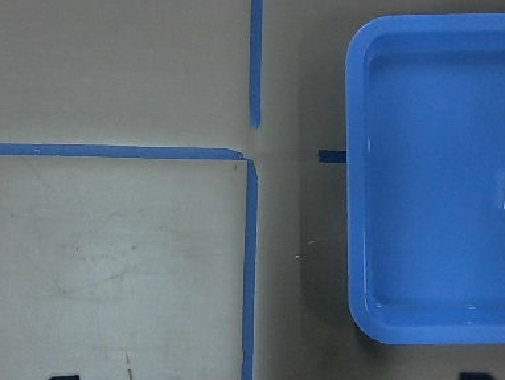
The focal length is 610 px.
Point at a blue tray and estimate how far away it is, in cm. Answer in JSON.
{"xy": [464, 98], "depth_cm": 52.5}
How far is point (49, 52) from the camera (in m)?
0.537
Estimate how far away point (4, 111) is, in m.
0.539
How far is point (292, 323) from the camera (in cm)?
53.7
